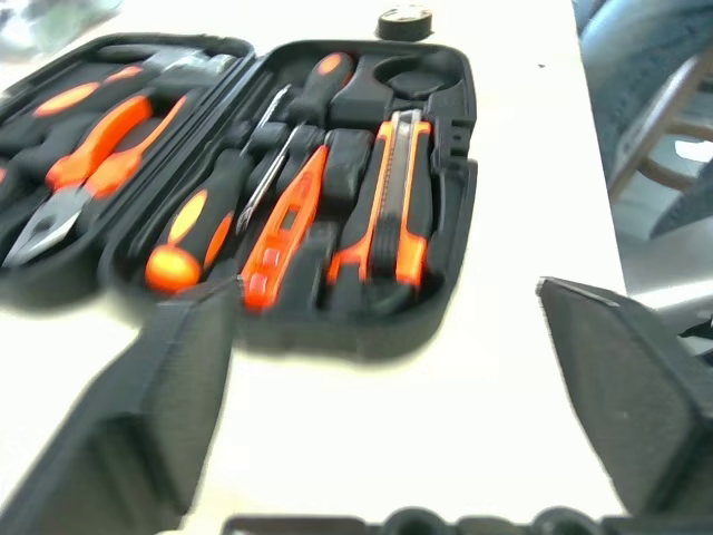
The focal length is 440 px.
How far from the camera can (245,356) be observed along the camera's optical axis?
163mm

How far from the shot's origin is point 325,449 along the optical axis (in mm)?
139

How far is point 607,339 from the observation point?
0.076 metres

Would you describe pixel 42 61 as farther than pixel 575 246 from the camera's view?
Yes

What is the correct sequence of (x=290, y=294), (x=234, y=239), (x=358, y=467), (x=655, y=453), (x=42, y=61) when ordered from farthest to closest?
(x=42, y=61) → (x=234, y=239) → (x=290, y=294) → (x=358, y=467) → (x=655, y=453)

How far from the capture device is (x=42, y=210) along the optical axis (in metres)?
0.202

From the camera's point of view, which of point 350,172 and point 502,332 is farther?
point 350,172

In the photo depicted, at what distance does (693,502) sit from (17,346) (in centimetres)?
20.7

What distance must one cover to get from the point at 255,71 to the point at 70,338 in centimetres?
19.8

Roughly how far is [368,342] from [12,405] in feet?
0.412

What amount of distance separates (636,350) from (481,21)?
1.231 ft

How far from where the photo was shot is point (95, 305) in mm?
180

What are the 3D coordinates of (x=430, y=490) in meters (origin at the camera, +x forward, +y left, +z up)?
(0.129, -0.022, -0.066)

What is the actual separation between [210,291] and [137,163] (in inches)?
6.39

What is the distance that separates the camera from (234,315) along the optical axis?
0.331 ft

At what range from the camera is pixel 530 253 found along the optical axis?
7.54 inches

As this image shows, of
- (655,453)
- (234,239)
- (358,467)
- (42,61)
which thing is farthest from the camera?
(42,61)

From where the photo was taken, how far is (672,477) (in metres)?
0.061

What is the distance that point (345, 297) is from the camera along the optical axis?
165 millimetres

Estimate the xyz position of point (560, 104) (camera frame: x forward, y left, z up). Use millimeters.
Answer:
(276, -130, 105)

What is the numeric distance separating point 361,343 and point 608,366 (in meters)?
0.090

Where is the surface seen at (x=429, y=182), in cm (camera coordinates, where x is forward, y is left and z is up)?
(21.0, -3.5, 4.2)

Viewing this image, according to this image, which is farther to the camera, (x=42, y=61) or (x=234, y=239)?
(x=42, y=61)
